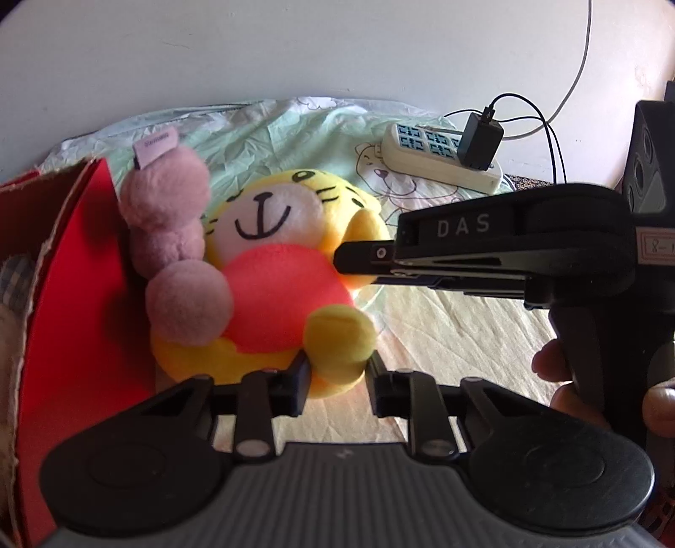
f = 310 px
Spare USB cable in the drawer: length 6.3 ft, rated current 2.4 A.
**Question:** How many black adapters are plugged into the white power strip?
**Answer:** Just one

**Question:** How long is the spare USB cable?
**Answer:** 6.3 ft

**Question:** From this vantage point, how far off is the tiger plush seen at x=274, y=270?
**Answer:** 166 mm or so.

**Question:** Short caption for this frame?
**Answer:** Gripper facing a yellow tiger plush

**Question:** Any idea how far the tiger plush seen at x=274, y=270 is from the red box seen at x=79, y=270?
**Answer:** About 101 mm, straight-line.

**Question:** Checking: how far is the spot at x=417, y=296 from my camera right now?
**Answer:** It's about 266 mm away.

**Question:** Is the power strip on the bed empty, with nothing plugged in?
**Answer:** No, a black adapter is plugged into it.

